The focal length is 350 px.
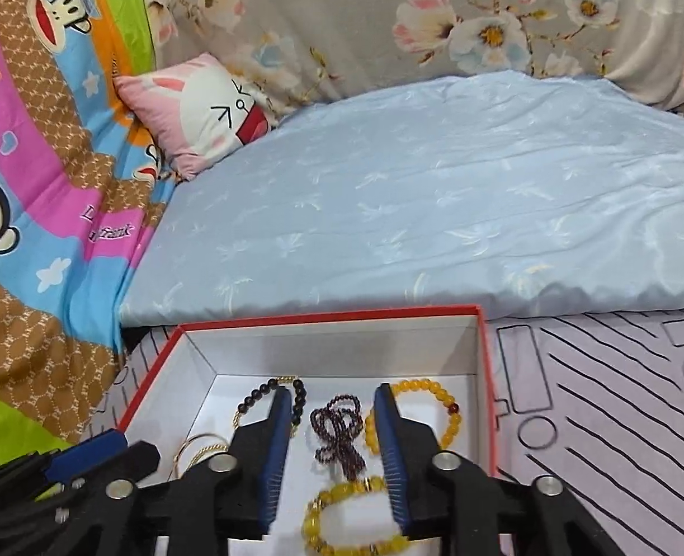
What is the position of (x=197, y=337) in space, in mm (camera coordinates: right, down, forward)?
(-119, 47, 265)

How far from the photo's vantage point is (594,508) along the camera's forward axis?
123 millimetres

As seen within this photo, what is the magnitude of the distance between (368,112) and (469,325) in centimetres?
72.8

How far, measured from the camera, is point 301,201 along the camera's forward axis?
17.61 inches

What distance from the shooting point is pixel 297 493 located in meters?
0.19

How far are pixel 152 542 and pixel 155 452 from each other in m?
0.10

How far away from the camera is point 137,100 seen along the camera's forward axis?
667 millimetres

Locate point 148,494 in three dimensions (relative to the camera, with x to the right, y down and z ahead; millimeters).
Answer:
(-47, 51, 62)

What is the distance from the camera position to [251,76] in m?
0.90

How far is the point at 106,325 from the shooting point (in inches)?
14.36

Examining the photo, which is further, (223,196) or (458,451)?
(223,196)

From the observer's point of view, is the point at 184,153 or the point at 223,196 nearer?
the point at 223,196

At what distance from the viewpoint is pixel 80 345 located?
1.191ft

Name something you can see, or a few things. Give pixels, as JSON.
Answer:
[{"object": "black bead bracelet", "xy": [267, 389]}, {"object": "orange bead bracelet", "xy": [434, 400]}, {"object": "yellow bead bracelet", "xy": [347, 523]}, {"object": "dark red bead string", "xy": [339, 431]}]

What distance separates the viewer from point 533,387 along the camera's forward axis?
0.663 feet

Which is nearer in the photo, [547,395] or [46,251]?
[547,395]

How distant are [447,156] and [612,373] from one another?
1.205 ft

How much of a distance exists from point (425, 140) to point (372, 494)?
0.53 meters
